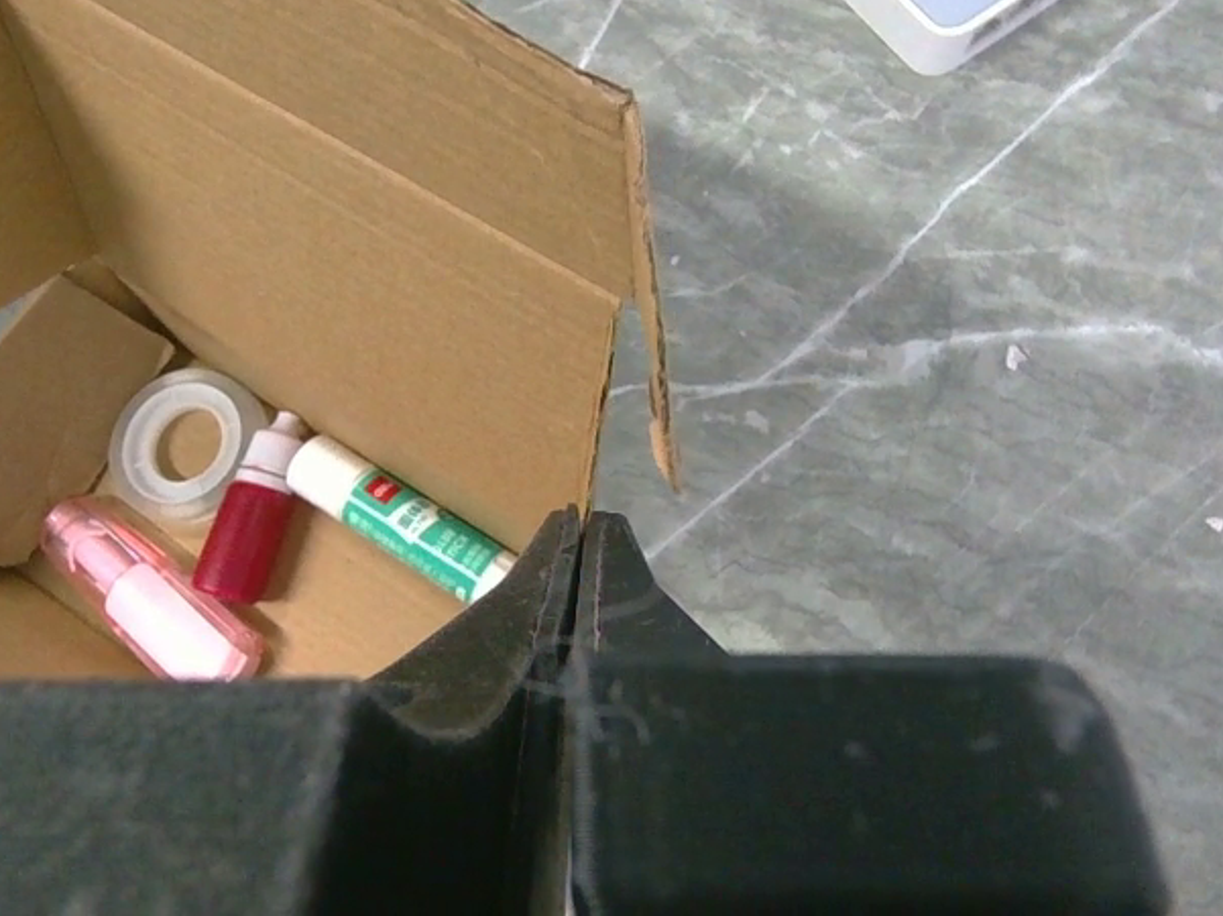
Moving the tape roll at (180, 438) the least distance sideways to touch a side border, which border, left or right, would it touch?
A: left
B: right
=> A
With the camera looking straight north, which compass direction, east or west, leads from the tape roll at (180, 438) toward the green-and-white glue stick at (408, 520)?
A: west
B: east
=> B
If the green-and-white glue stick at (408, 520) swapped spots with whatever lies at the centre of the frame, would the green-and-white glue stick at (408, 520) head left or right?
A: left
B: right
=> B
